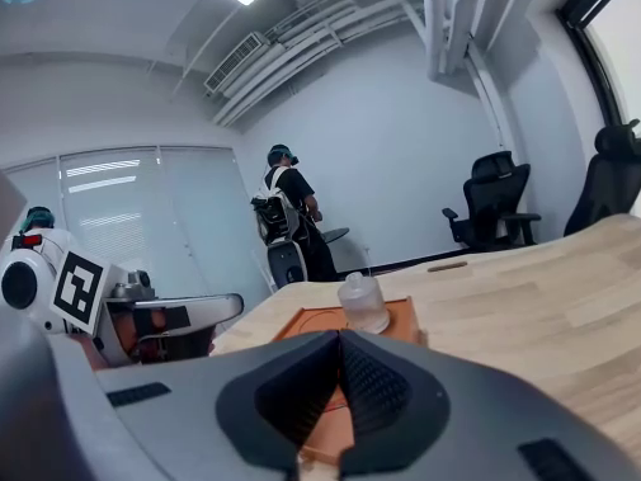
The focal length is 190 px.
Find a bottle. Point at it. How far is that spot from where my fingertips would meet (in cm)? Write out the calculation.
Where the fingertips would meet: at (325, 325), depth ≈ 10.7 cm
Bottle: at (362, 297), depth ≈ 27.0 cm
Forward = object depth - fingertip depth = 27.0 - 10.7 = 16.3 cm
Right of the fingertips ≈ 4.3 cm
Down from the fingertips ≈ 3.8 cm
Distance = √(forward² + right² + down²) = √(16.3² + 4.3² + 3.8²) = 17.3 cm
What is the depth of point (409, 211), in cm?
202.8
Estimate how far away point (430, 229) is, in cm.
198.3
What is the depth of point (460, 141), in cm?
163.0
